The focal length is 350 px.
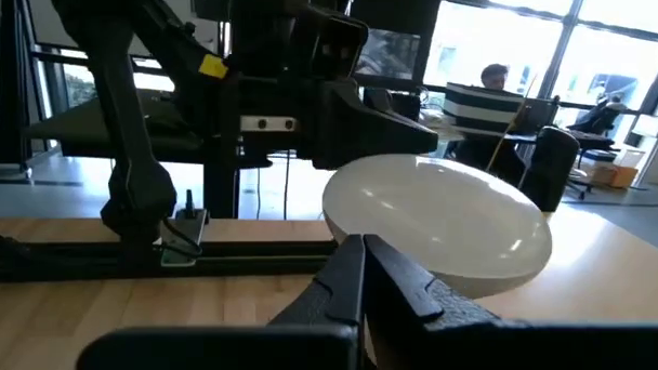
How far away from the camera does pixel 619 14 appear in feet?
10.738

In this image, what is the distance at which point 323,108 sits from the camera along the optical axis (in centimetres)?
22.3

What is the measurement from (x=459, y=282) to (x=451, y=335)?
0.316ft

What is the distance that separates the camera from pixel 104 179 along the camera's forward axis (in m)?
2.387

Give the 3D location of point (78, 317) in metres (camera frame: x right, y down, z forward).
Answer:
(-0.321, 0.170, 0.446)

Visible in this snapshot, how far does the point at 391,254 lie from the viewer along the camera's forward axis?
0.288 feet

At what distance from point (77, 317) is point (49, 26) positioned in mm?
2533

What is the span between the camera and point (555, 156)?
105.1cm

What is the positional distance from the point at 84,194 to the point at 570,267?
8.150 feet

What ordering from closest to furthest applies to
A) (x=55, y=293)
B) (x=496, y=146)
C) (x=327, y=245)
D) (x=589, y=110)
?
1. (x=55, y=293)
2. (x=327, y=245)
3. (x=496, y=146)
4. (x=589, y=110)

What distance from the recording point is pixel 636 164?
11.154 ft

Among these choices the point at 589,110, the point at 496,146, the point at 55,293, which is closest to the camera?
the point at 55,293

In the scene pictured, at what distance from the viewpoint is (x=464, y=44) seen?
128.39 inches

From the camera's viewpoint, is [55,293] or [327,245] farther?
[327,245]

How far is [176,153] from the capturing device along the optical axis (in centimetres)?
78.6

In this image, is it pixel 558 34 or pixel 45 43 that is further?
pixel 558 34

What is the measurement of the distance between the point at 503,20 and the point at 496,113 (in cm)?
183.3

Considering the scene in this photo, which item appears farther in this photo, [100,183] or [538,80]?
[538,80]

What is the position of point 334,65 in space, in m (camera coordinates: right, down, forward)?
(0.004, -0.088, 0.260)

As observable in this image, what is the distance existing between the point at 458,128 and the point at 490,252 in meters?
1.955

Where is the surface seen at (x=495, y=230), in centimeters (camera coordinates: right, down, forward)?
(7.6, 2.1, 16.0)

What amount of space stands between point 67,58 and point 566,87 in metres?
4.244

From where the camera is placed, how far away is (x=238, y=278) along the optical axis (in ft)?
1.827
